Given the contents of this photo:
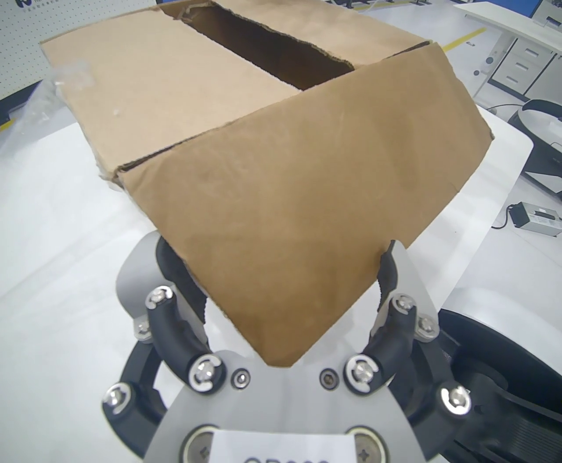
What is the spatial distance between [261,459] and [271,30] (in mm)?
295

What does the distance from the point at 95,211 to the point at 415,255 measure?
41.9 centimetres

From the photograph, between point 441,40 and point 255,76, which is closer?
point 255,76

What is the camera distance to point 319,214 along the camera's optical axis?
0.114 meters

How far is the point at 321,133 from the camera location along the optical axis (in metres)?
0.120

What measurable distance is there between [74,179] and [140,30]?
0.785 feet

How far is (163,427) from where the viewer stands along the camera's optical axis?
50mm

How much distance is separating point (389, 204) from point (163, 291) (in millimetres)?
133

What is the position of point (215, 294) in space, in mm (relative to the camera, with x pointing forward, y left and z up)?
(89, 30, -27)

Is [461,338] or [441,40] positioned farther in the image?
[441,40]

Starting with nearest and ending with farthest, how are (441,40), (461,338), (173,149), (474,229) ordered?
(173,149) → (474,229) → (461,338) → (441,40)

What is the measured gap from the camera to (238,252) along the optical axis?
0.315 ft

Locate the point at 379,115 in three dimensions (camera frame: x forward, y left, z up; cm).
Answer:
(14.1, -6.4, 8.0)

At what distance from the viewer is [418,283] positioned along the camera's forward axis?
94 mm

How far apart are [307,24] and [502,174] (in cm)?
40.3

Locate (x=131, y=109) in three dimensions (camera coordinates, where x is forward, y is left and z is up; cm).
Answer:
(11.2, 8.7, 6.9)

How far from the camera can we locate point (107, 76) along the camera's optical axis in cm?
12.8

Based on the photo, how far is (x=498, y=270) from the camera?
0.914 m

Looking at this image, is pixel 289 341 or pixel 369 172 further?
pixel 369 172

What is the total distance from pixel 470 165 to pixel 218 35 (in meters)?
0.331

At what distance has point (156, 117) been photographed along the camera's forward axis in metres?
0.109

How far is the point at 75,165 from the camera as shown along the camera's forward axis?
0.300 metres

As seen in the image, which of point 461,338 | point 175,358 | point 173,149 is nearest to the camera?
point 175,358
